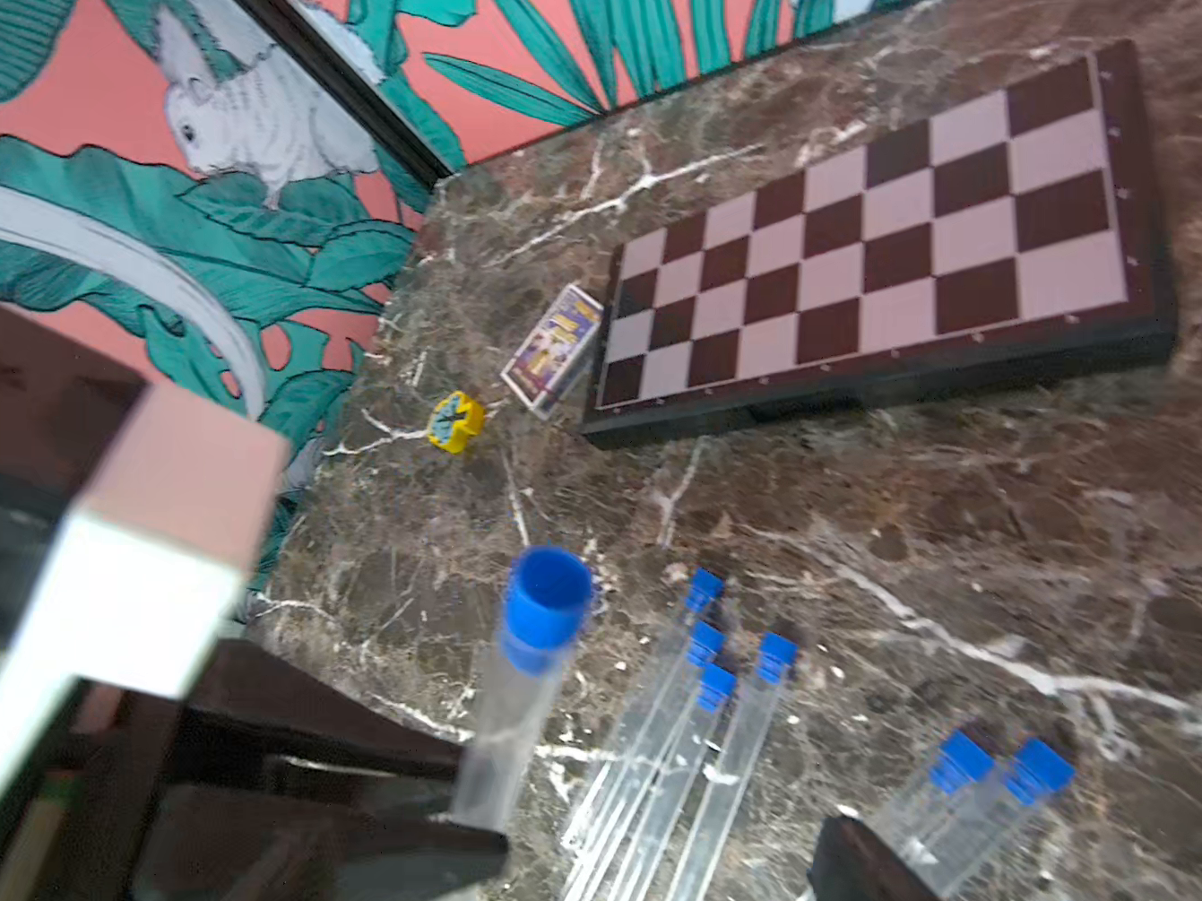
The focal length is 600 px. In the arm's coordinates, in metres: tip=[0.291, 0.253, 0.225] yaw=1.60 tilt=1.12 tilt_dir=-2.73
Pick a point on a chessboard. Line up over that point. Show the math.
Chessboard: at (955, 258)
Going straight down, the gripper lands at: (893, 864)
Offset right in the image: about 0.091 m
Offset up in the image: about 0.228 m
Image right, in the arm's axes = (cos(yaw), sin(yaw)) = (cos(1.60), sin(1.60)) = (-0.029, 1.000)
Image up, in the arm's axes = (-sin(yaw), cos(yaw)) = (-1.000, -0.029)
Move = offset right * image right + offset up * image up = 0.091 * (-0.029, 1.000) + 0.228 * (-1.000, -0.029) = (-0.231, 0.084) m
New position = tip + move = (0.291, 0.253) + (-0.231, 0.084) = (0.060, 0.337) m
Distance to move = sqrt((-0.231)^2 + 0.084^2) = 0.246 m
Already lined up (within 0.02 m)? 0.246 >= 0.02, so no
